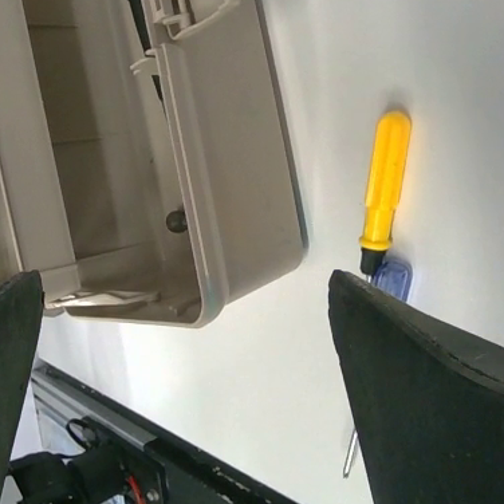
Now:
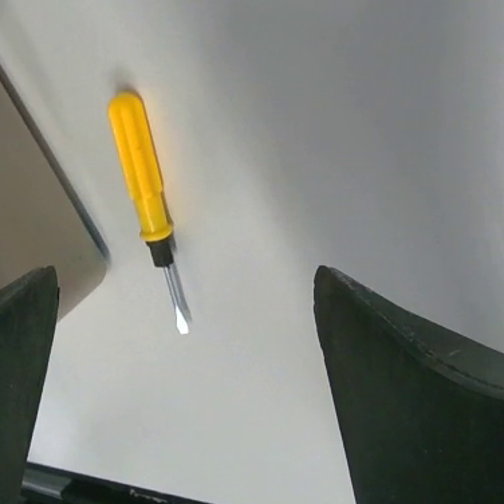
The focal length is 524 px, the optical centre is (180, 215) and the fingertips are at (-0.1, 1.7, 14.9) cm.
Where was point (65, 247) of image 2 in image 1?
[279, 227]
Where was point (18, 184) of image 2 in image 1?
[261, 160]
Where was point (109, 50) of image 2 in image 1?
[397, 74]
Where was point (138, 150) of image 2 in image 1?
[393, 165]
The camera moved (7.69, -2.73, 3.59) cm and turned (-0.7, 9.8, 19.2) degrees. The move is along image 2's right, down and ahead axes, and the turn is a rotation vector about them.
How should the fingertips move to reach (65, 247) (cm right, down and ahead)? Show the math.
In image 1: (279, 227)
Lens distortion: small
Corrected for the turn = (279, 227) rotated by (0.7, -9.8, -19.2) degrees = (187, 203)
Shift in x = 187 − 65 = 122 px
Pixels from centre = 187 − 180 = 7 px
Depth = (focal length × move right − pixels from centre × move ahead) ÷ shift = (524 × 7.69 − 7 × 3.59) ÷ 122 = (4029.56 − 25.13) ÷ 122 = 4004.43 ÷ 122 = 32.8 cm
Right of the camera = (x − centre x) × depth ÷ focal length = (65 − 180) × 32.8 ÷ 524 = -7.2 cm
Down from the camera = (y − centre y) × depth ÷ focal length = (247 − 215) × 32.8 ÷ 524 = 2.0 cm
Offset = (right, down, depth) − fingertips = (-7.2, 2.0, 32.8) − (-0.1, 1.7, 14.9) = (-7.1, 0.3, 17.9) cm
Would the fingertips close on that exact spot? no
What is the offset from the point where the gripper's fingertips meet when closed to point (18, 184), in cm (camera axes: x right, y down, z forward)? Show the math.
In image 1: (261, 160)
Lens distortion: small
Corrected for the turn = (261, 160) rotated by (0.7, -9.8, -19.2) degrees = (149, 146)
Shift in x = 149 − 18 = 131 px
Pixels from centre = 149 − 180 = -31 px
Depth = (focal length × move right − pixels from centre × move ahead) ÷ shift = (524 × 7.69 − (-31) × 3.59) ÷ 131 = (4029.56 − (-111.29)) ÷ 131 = 4140.85 ÷ 131 = 31.6 cm
Right of the camera = (x − centre x) × depth ÷ focal length = (18 − 180) × 31.6 ÷ 524 = -9.8 cm
Down from the camera = (y − centre y) × depth ÷ focal length = (184 − 215) × 31.6 ÷ 524 = -1.9 cm
Offset = (right, down, depth) − fingertips = (-9.8, -1.9, 31.6) − (-0.1, 1.7, 14.9) = (-9.7, -3.6, 16.7) cm
Would the fingertips close on that exact spot? no
